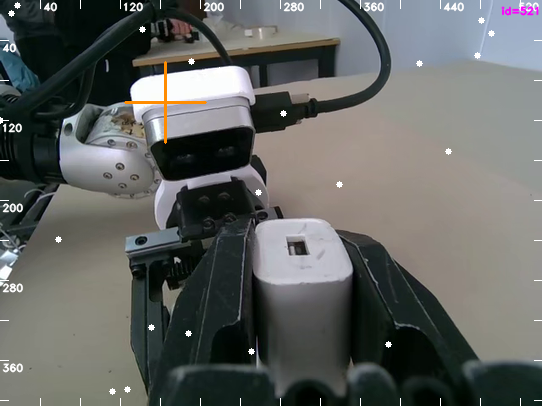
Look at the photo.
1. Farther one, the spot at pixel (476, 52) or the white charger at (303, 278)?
That would be the spot at pixel (476, 52).
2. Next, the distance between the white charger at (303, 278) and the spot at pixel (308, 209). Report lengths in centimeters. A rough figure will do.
Just about 22 cm.
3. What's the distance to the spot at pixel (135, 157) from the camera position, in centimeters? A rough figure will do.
Close to 24 cm.
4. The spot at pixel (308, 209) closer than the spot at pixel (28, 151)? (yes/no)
no
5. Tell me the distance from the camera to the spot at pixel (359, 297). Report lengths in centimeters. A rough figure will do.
The depth is 7 cm.
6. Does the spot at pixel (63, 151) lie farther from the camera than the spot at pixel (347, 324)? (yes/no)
yes
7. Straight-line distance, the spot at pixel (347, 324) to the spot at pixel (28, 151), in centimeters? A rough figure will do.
Roughly 25 cm.
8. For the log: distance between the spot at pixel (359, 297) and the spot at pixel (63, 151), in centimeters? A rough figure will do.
23 cm or so.
